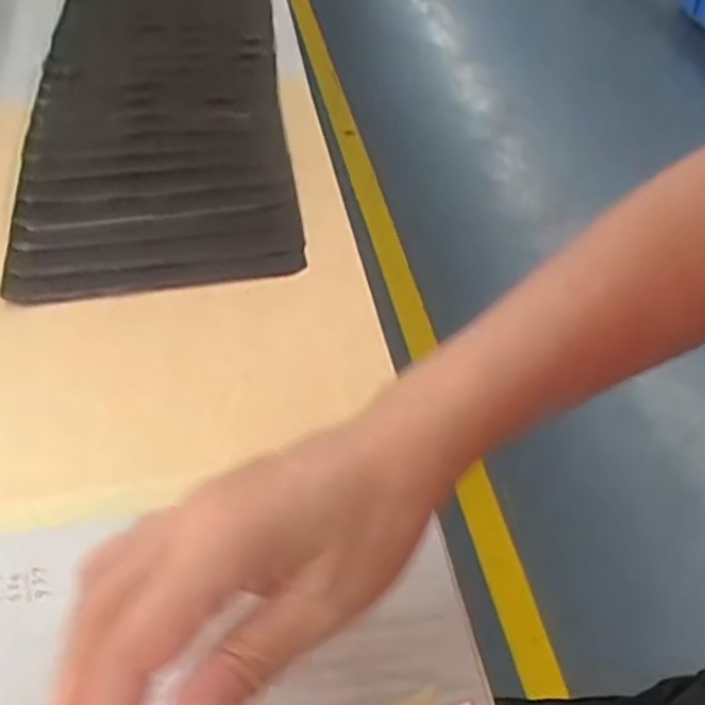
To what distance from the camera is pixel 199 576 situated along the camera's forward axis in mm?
245

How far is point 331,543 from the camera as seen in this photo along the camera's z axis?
0.837ft

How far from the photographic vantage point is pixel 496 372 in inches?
11.77

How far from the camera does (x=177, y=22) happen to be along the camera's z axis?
722 millimetres

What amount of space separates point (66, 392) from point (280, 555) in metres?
0.23

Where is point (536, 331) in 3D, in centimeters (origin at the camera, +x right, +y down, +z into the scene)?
(7.2, -0.8, 30.9)

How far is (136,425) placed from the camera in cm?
42.3

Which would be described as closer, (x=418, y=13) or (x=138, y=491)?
(x=138, y=491)

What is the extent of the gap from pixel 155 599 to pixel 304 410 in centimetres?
19.2

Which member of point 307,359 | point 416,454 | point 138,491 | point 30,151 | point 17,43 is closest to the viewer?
point 416,454

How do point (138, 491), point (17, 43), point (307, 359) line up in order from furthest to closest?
point (17, 43) > point (307, 359) > point (138, 491)

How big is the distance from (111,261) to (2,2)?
358 millimetres

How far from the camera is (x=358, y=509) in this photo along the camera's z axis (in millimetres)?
259

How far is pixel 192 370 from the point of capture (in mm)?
451

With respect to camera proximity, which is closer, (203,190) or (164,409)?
(164,409)

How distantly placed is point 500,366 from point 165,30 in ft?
1.76

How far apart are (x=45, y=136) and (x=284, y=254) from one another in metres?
0.20

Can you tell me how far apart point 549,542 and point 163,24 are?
889mm

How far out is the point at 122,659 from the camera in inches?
9.52

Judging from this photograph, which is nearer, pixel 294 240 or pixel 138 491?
pixel 138 491

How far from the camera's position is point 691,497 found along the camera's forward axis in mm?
1196

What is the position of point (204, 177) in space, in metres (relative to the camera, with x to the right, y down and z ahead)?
(-0.094, -0.114, 0.559)

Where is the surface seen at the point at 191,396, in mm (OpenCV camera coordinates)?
(-82, 24, 438)
